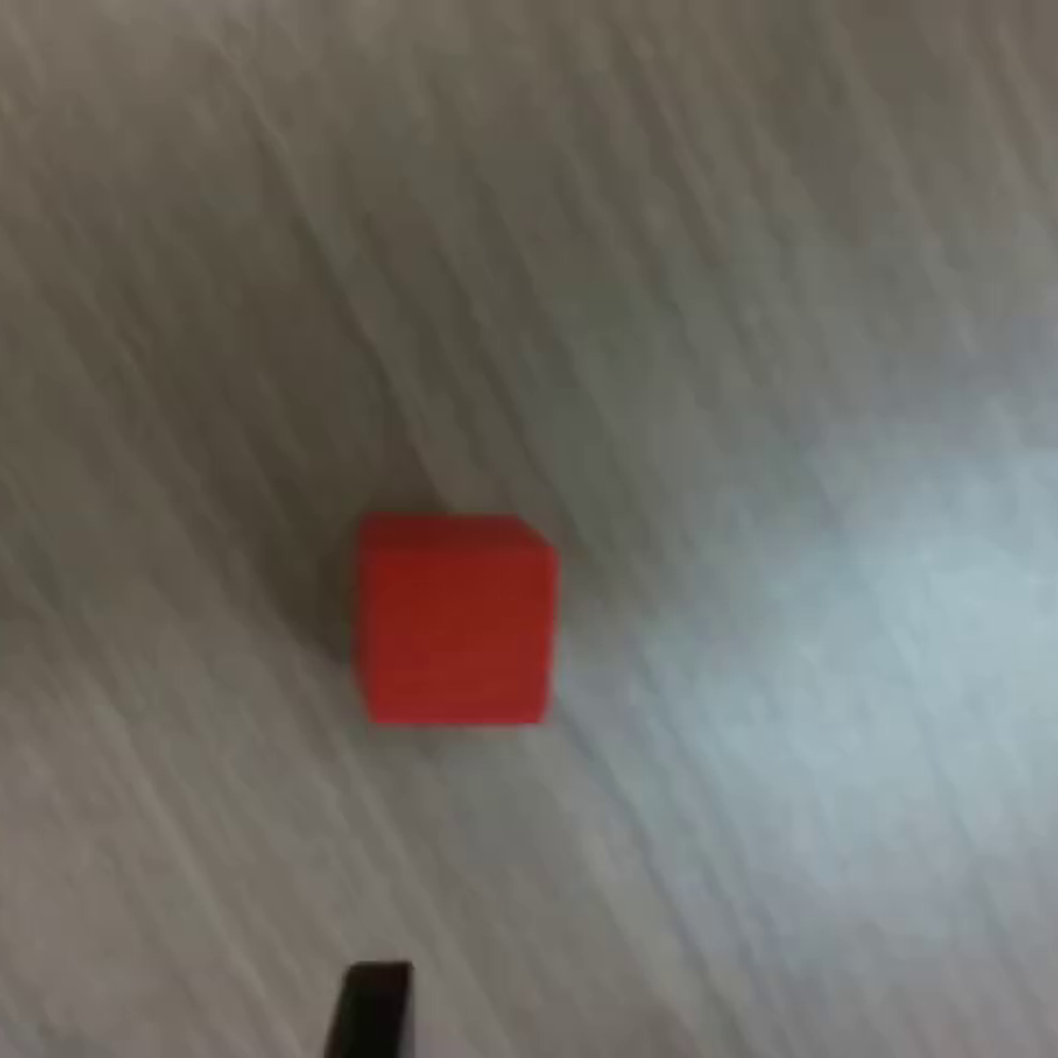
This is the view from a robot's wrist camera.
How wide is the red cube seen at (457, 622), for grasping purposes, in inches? 1.1 inches
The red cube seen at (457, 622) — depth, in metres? 0.182 metres
